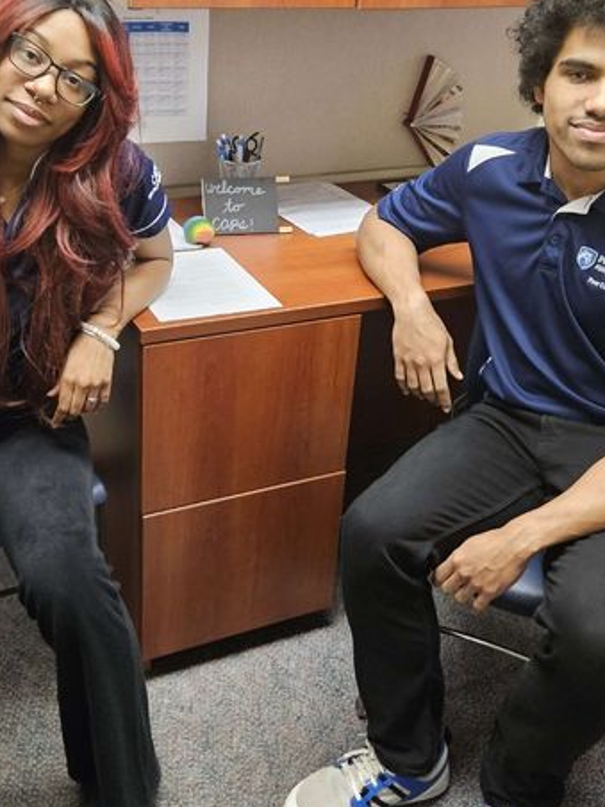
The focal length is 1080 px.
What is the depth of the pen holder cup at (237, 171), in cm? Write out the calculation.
Opposite edges: (218, 171), (261, 170)
Physical size: about 8.3 cm
Size in pixels = sqrt((261 - 218)^2 + (171 - 170)^2) = 43 px
Depth = focal length * physical size / size in pixels = 1080 * 8.3 / 43 = 208.5 cm
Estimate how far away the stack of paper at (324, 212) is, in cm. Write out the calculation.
Opposite edges: (278, 187), (358, 227)
Physical size: about 17.9 cm
Size in pixels = sqrt((358 - 278)^2 + (227 - 187)^2) = 89 px
Depth = focal length * physical size / size in pixels = 1080 * 17.9 / 89 = 217.2 cm
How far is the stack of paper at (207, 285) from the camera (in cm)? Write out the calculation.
Opposite edges: (152, 316), (278, 300)
Physical size: about 20.3 cm
Size in pixels = sqrt((278 - 152)^2 + (316 - 300)^2) = 127 px
Depth = focal length * physical size / size in pixels = 1080 * 20.3 / 127 = 172.6 cm
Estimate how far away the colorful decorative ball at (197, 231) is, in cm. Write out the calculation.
Opposite edges: (182, 231), (214, 231)
Physical size: about 5.7 cm
Size in pixels = 214 - 182 = 32 px
Depth = focal length * physical size / size in pixels = 1080 * 5.7 / 32 = 192.4 cm
